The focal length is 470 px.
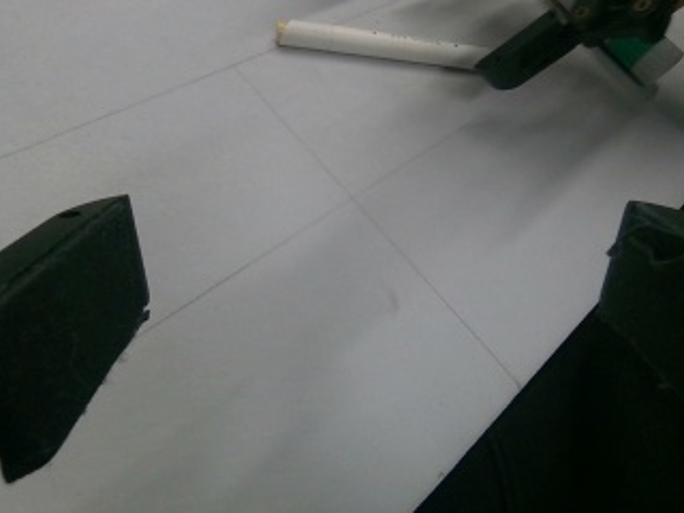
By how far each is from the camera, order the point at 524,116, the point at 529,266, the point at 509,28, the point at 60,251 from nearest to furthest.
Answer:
the point at 60,251 → the point at 529,266 → the point at 524,116 → the point at 509,28

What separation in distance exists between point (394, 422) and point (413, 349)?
0.029m

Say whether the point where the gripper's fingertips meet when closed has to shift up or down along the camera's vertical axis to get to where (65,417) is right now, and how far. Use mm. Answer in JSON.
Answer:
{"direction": "down", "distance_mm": 28}

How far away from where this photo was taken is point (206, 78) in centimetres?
22.2

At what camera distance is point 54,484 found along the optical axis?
140 millimetres

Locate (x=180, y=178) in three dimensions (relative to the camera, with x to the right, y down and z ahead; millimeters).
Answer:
(-68, -33, 196)

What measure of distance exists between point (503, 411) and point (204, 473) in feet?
0.375

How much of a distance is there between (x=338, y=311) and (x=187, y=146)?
0.323 feet

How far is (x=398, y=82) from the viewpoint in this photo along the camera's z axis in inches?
9.85

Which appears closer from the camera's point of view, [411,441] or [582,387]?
[411,441]

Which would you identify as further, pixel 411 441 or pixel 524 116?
pixel 524 116

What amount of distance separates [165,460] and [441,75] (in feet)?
0.757

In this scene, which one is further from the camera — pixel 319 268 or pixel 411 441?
pixel 319 268

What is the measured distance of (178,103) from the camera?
0.697ft

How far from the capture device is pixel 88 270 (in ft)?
0.237

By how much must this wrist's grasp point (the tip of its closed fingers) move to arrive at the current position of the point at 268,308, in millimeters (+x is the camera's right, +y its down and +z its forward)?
(-33, 25, 72)

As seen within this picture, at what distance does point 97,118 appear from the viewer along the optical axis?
0.655 ft

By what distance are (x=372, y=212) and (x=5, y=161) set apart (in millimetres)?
151

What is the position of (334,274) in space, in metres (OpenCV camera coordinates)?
(-0.003, 0.007, 0.192)

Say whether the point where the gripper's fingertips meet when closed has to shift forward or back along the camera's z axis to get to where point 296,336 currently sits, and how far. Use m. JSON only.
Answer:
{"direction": "forward", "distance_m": 0.069}

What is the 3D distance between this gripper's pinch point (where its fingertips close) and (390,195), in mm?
112

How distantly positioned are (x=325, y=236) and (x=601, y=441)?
0.462 feet

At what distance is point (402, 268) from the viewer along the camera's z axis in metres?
0.201

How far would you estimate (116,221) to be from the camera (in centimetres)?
7.9

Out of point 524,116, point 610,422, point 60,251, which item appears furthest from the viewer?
point 524,116

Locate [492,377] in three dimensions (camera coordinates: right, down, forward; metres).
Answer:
(0.061, 0.049, 0.188)

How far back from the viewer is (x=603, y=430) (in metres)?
0.190
